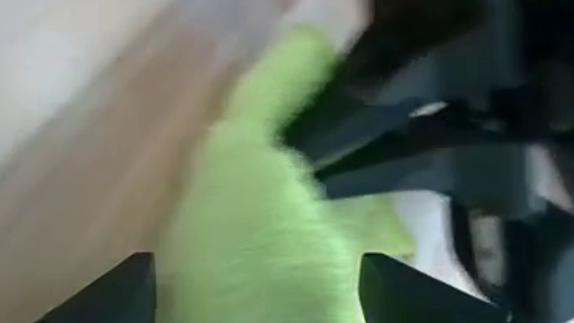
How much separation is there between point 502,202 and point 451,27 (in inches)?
2.53

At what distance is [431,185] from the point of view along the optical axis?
18.5 cm

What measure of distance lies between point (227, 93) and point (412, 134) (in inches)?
2.58

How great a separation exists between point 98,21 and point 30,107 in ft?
0.11

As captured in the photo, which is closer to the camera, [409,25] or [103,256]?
[103,256]

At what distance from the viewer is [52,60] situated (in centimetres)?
11.8

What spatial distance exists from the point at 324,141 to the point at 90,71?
0.08 meters

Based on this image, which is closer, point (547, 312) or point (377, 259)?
point (377, 259)

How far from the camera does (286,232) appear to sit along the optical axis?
150 millimetres

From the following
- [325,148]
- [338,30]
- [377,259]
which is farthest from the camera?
[338,30]

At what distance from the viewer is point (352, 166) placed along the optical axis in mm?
176

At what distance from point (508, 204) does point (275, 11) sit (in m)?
0.11

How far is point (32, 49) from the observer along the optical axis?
0.12 m

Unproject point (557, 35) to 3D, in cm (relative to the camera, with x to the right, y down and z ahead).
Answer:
(8.6, -4.0, 17.9)

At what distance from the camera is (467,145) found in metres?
0.18

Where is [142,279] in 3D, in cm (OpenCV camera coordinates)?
(-2.6, 2.1, 8.8)

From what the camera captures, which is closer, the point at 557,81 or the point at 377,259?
the point at 377,259

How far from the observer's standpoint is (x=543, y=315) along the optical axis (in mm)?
212

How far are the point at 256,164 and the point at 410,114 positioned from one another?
0.185 feet

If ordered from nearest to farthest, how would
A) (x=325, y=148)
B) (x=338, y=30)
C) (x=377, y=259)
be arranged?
(x=377, y=259) < (x=325, y=148) < (x=338, y=30)

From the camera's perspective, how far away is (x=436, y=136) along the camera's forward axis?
18.3 centimetres

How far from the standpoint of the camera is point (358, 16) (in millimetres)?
253

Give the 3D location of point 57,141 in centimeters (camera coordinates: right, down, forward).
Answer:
(-5.4, -0.5, 11.4)
